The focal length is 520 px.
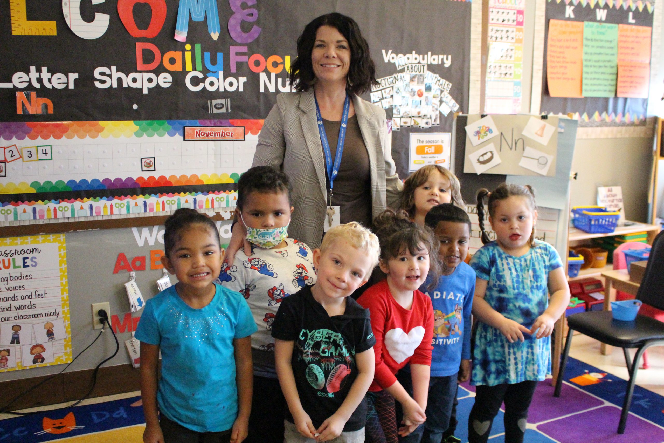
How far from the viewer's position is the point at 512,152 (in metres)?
2.75

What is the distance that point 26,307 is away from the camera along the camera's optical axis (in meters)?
2.56

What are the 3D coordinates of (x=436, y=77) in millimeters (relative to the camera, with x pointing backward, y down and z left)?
(-3260, -896, -649)

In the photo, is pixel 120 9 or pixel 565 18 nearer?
pixel 120 9

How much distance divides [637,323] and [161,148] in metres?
2.56

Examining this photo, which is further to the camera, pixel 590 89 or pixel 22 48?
pixel 590 89

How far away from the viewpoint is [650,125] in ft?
13.9

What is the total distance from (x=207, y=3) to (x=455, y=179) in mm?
1594

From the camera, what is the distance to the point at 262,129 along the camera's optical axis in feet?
5.89

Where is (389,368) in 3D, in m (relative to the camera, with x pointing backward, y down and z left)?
(-1.51, 0.43, -0.17)

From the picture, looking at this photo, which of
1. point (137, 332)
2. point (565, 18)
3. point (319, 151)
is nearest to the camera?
point (137, 332)

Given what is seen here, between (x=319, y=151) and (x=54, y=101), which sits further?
(x=54, y=101)

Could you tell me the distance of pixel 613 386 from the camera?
2881mm

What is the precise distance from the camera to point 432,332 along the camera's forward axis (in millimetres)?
1576

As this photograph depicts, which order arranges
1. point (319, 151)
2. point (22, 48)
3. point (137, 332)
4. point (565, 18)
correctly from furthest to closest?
point (565, 18)
point (22, 48)
point (319, 151)
point (137, 332)

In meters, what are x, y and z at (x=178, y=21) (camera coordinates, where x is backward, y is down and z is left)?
(-2.60, -0.99, 0.76)

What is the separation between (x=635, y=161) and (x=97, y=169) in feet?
13.0

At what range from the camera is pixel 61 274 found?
2605mm

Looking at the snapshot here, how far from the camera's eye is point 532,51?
3.64m

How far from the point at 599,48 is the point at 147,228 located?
3421 millimetres

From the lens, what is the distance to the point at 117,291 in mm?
2717

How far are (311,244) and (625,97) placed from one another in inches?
136

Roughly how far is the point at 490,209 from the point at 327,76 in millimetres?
765
